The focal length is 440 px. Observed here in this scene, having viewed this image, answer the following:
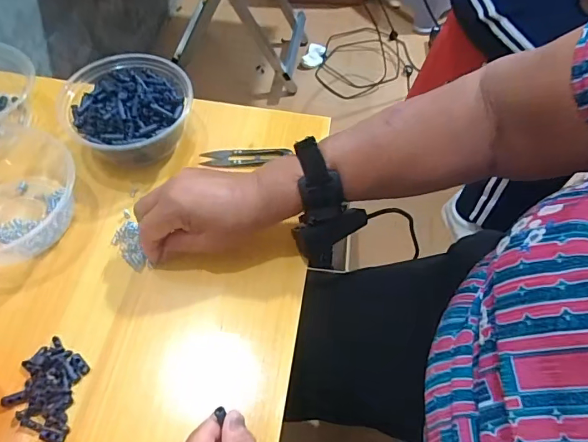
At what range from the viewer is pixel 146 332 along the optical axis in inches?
15.29

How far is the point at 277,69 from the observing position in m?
1.164

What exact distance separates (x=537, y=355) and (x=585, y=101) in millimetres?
147

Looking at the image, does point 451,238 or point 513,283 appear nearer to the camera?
point 513,283

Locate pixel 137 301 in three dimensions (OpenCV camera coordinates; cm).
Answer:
(-14.4, 7.4, 39.9)

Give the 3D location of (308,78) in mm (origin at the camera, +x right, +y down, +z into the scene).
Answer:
(42, -407, 1244)

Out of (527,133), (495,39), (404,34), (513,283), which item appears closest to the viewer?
(513,283)

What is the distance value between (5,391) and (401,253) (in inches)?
31.81

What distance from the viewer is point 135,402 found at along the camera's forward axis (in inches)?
14.31

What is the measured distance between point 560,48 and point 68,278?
17.23 inches

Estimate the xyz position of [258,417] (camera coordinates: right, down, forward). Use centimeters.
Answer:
(-3.0, 16.4, 36.2)

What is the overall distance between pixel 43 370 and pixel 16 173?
222 mm

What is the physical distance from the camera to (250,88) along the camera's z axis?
1.228m

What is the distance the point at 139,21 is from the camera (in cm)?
114.8

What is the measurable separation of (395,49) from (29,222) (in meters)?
1.150

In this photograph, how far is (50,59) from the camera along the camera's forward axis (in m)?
0.859

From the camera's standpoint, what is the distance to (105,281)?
1.324ft

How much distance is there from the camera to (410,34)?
132.4 cm

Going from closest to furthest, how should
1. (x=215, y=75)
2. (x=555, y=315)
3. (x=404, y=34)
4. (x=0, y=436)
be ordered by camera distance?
(x=555, y=315)
(x=0, y=436)
(x=215, y=75)
(x=404, y=34)

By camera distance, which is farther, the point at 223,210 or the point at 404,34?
the point at 404,34

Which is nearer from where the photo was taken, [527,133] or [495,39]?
[527,133]

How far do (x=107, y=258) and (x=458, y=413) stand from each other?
0.330m

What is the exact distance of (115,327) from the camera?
0.383m
